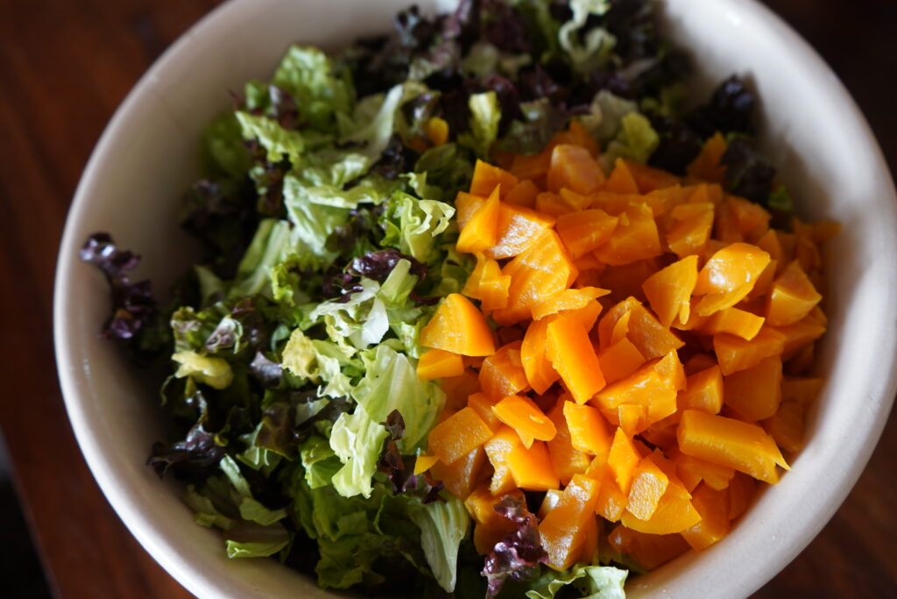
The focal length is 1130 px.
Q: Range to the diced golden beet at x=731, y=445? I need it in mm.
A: 321 millimetres
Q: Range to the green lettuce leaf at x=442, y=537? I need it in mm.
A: 334 millimetres
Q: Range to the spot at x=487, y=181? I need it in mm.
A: 352 millimetres
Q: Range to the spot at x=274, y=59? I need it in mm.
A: 421 millimetres
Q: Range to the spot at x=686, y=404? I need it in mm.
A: 330 millimetres
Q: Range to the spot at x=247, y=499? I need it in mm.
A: 347 millimetres
